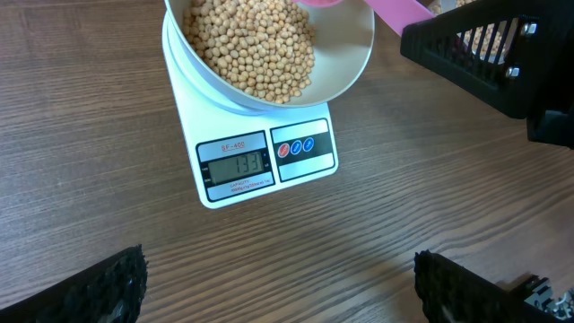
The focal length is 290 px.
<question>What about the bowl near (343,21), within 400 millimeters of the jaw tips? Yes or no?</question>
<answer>Yes.</answer>
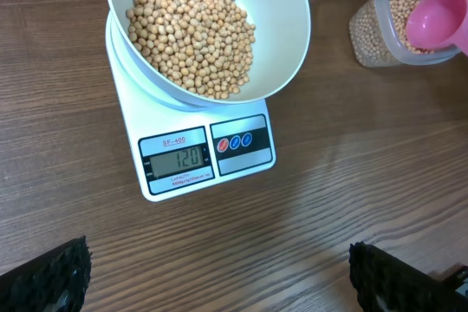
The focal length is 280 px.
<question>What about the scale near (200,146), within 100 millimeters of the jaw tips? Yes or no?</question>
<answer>No.</answer>
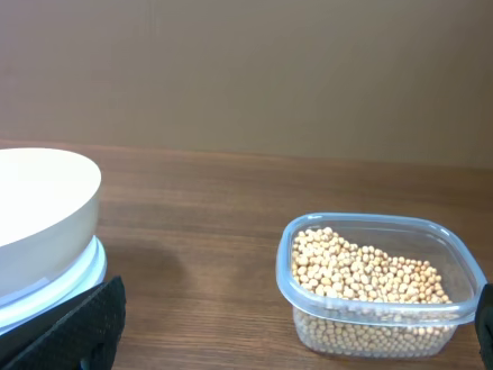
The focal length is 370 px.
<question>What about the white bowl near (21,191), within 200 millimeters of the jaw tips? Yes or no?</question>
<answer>No.</answer>
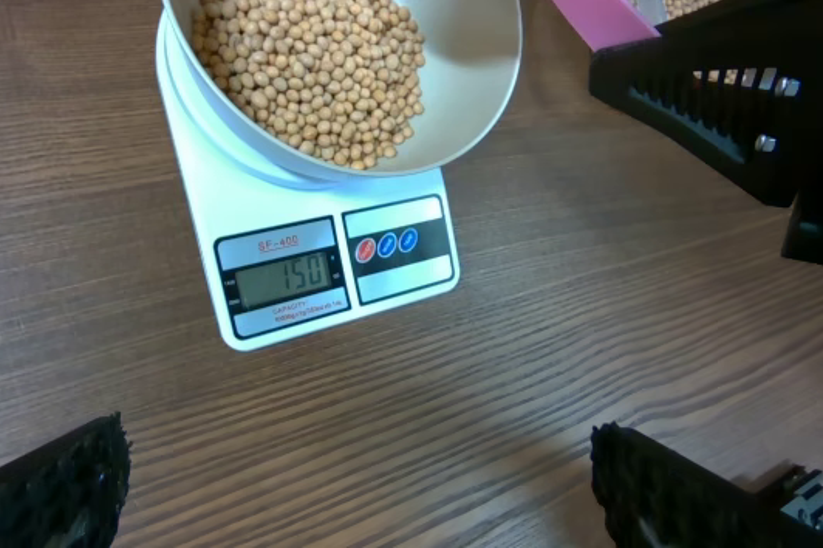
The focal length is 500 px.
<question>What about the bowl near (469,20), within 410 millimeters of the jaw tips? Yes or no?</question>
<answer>Yes.</answer>
